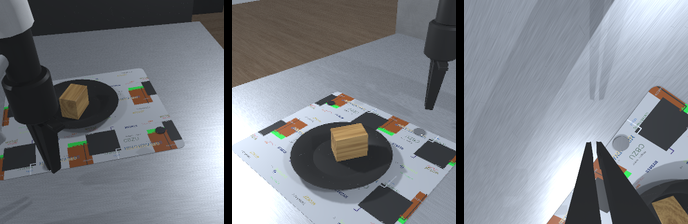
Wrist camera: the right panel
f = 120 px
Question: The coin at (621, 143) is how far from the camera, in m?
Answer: 0.164 m

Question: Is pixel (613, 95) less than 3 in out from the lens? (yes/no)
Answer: No

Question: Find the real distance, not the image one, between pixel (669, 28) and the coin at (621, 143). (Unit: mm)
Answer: 152 mm

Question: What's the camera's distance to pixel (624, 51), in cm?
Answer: 13.4 cm

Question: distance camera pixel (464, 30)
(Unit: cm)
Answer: 14.4 cm

